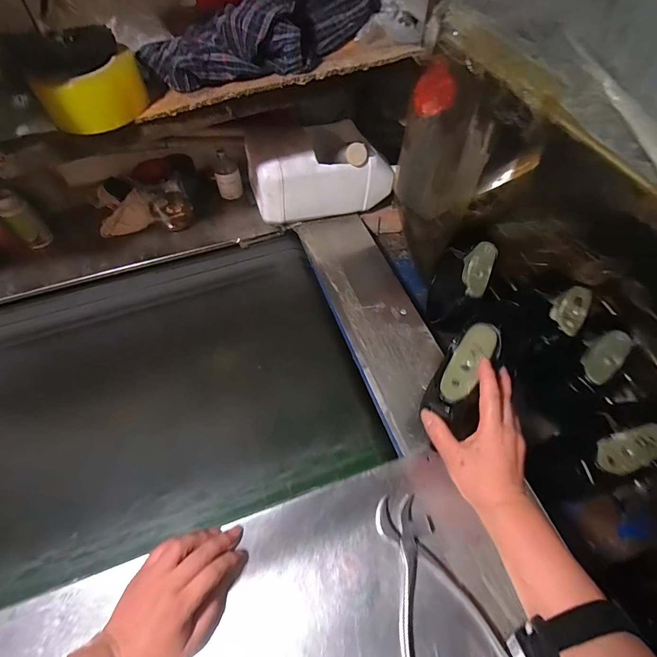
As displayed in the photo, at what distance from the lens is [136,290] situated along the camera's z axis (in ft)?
2.15

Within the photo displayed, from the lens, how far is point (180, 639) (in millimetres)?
354

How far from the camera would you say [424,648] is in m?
0.37

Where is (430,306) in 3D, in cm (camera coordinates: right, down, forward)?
(18.4, -3.9, 65.4)

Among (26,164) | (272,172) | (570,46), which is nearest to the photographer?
(570,46)

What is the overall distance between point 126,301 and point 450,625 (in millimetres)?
667

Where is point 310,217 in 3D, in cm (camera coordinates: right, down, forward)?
(-3.5, -22.2, 72.4)

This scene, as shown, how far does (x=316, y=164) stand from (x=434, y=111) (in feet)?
0.69

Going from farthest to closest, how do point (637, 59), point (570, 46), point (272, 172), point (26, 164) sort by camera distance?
point (272, 172)
point (26, 164)
point (570, 46)
point (637, 59)

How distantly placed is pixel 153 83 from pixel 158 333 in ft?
1.27

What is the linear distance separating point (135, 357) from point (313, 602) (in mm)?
501

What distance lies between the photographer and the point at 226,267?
27.53 inches

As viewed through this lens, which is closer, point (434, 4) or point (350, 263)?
point (434, 4)

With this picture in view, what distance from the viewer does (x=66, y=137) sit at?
0.47m

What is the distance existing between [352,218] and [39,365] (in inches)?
25.78

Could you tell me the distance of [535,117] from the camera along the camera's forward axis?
1.348 feet

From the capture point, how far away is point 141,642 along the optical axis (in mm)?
347

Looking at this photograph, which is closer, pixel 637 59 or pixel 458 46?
pixel 637 59

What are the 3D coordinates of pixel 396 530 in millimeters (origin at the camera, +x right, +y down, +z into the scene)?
(80, 238, 428)

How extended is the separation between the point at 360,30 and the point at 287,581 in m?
0.77

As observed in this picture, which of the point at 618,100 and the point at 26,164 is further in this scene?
the point at 26,164

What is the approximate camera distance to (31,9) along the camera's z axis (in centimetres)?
53.3

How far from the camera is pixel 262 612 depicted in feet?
1.30
